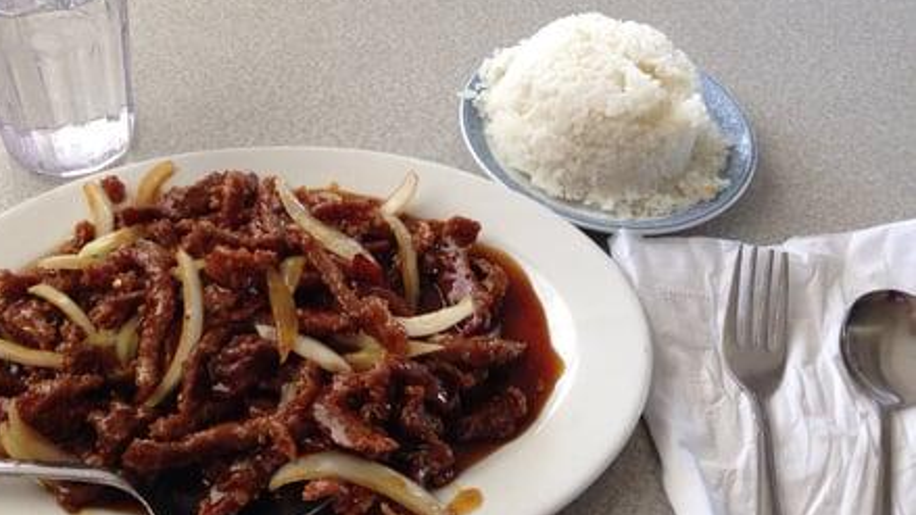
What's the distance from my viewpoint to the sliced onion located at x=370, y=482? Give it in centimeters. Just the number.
59.5

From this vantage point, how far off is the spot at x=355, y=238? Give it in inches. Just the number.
27.0

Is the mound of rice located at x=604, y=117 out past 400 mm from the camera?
yes

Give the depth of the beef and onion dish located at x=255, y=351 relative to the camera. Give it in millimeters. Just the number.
631

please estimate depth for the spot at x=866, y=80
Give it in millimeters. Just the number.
863

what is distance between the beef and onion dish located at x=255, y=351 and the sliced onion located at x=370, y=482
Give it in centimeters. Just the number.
7.3

